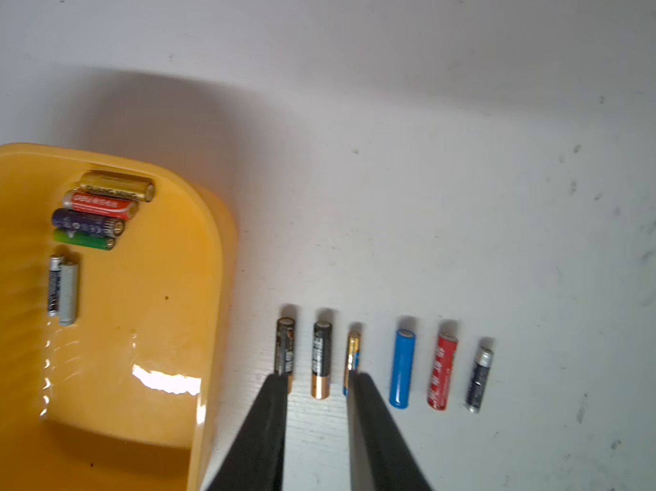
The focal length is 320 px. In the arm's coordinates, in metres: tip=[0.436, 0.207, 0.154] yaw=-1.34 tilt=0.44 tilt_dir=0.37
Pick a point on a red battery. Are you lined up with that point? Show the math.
Red battery: pixel (438, 389)
Going straight down, the gripper lands at: (324, 276)
Error right in the picture ≈ 0.078 m
Error up in the picture ≈ -0.069 m
Picture right, in the arm's axes = (cos(yaw), sin(yaw)) = (cos(-1.34), sin(-1.34)) = (0.229, -0.973)
Picture up, in the arm's axes = (-sin(yaw), cos(yaw)) = (0.973, 0.229)
Move = error right * picture right + error up * picture up = 0.078 * (0.229, -0.973) + (-0.069) * (0.973, 0.229) = (-0.049, -0.092) m
Goal = tip + move = (0.436, 0.207) + (-0.049, -0.092) = (0.387, 0.115) m
Distance to move = sqrt((-0.049)^2 + (-0.092)^2) = 0.104 m
Lined up (within 0.02 m)? 0.104 >= 0.02, so no
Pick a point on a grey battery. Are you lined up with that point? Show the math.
Grey battery: pixel (483, 355)
Going straight down, the gripper lands at: (324, 276)
Error right in the picture ≈ 0.111 m
Error up in the picture ≈ -0.048 m
Picture right, in the arm's axes = (cos(yaw), sin(yaw)) = (cos(-1.34), sin(-1.34)) = (0.229, -0.973)
Picture up, in the arm's axes = (-sin(yaw), cos(yaw)) = (0.973, 0.229)
Move = error right * picture right + error up * picture up = 0.111 * (0.229, -0.973) + (-0.048) * (0.973, 0.229) = (-0.021, -0.119) m
Goal = tip + move = (0.436, 0.207) + (-0.021, -0.119) = (0.415, 0.088) m
Distance to move = sqrt((-0.021)^2 + (-0.119)^2) = 0.121 m
Lined up (within 0.02 m)? 0.121 >= 0.02, so no
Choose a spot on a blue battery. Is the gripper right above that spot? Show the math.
Blue battery: pixel (403, 357)
Going straight down, the gripper lands at: (324, 276)
Error right in the picture ≈ 0.055 m
Error up in the picture ≈ -0.048 m
Picture right, in the arm's axes = (cos(yaw), sin(yaw)) = (cos(-1.34), sin(-1.34)) = (0.229, -0.973)
Picture up, in the arm's axes = (-sin(yaw), cos(yaw)) = (0.973, 0.229)
Move = error right * picture right + error up * picture up = 0.055 * (0.229, -0.973) + (-0.048) * (0.973, 0.229) = (-0.034, -0.065) m
Goal = tip + move = (0.436, 0.207) + (-0.034, -0.065) = (0.402, 0.142) m
Distance to move = sqrt((-0.034)^2 + (-0.065)^2) = 0.073 m
Lined up (within 0.02 m)? 0.073 >= 0.02, so no
